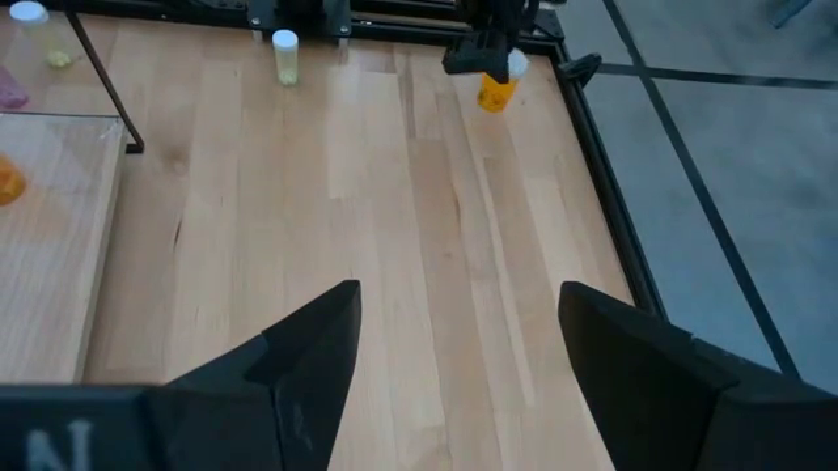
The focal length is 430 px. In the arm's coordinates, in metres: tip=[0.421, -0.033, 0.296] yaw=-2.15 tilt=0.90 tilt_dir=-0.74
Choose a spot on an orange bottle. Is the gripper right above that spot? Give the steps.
Orange bottle: pixel (13, 182)
Going straight down, the gripper lands at: (363, 423)
Error right in the image ≈ -0.300 m
Error up in the image ≈ 0.163 m
Image right, in the arm's axes = (cos(yaw), sin(yaw)) = (cos(-2.15), sin(-2.15)) = (-0.547, -0.837)
Image up, in the arm's axes = (-sin(yaw), cos(yaw)) = (0.837, -0.547)
Move = error right · image right + error up · image up = -0.300 · (-0.547, -0.837) + 0.163 · (0.837, -0.547) = (0.301, 0.162) m
Target = tip + move = (0.421, -0.033) + (0.301, 0.162) = (0.722, 0.129) m
Length of the move = √(0.301² + 0.162²) = 0.342 m
Lined up (within 0.02 m)? 0.342 ≥ 0.02, so no
